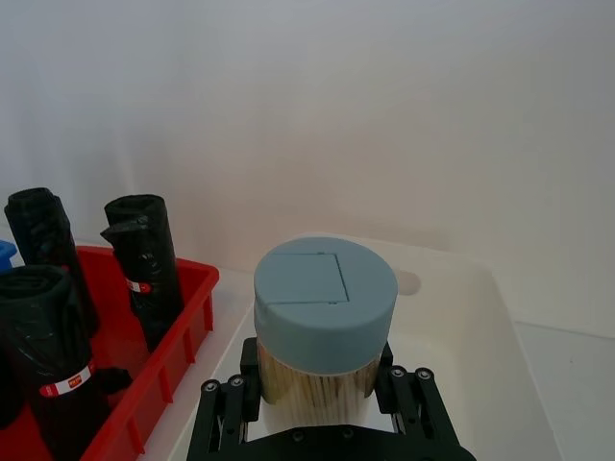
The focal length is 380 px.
Prompt: The pale blue-grey lid — how wide is it in reality (inches)?
Response: Maybe 1.6 in.

Prompt: depth from camera for the pale blue-grey lid
I need it in inches.
Response: It's roughly 4.5 in from the lens.

